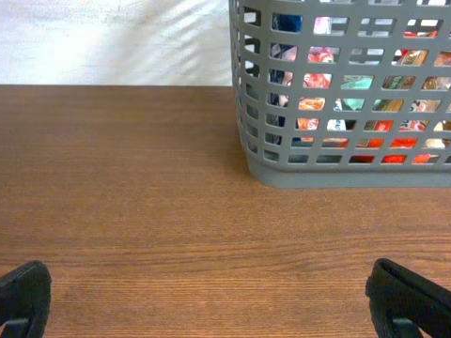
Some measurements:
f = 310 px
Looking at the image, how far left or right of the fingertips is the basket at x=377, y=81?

About 0.136 meters to the right.

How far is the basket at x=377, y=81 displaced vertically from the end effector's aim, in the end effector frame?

Jog 0.026 meters up.

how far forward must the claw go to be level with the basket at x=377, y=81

Roughly 0.200 meters ahead of the tips.

